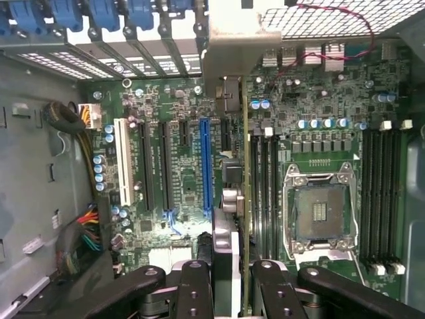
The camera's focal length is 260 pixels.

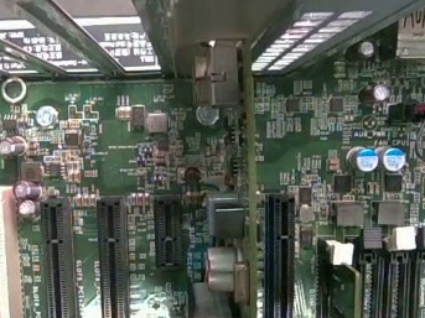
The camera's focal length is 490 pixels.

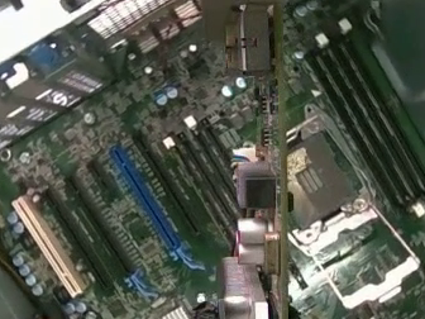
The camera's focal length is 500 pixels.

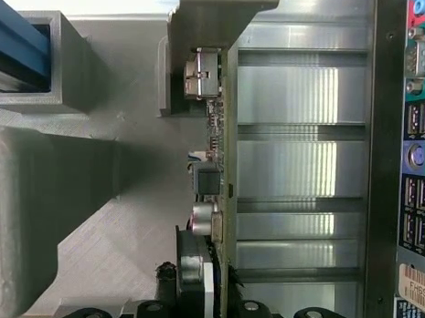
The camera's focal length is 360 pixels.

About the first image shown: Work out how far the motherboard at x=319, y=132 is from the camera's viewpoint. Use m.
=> 0.263 m, roughly.
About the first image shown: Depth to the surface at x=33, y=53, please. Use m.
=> About 0.164 m.
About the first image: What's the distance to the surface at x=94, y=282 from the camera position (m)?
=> Estimated at 0.219 m.
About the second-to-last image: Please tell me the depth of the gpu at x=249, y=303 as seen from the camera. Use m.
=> I'd estimate 0.121 m.
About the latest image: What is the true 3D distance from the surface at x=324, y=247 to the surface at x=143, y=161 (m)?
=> Approximately 0.110 m.
